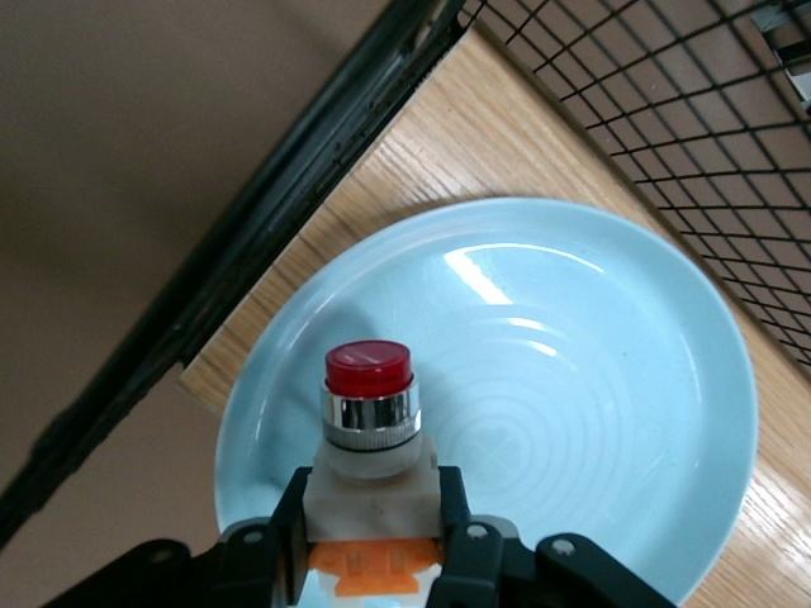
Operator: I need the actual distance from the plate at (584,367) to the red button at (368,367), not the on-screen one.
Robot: Estimated: 9.0 centimetres.
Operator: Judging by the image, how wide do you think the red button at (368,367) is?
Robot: It's about 2.2 centimetres across.
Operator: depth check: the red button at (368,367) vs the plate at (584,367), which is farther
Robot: The plate is the farther one.
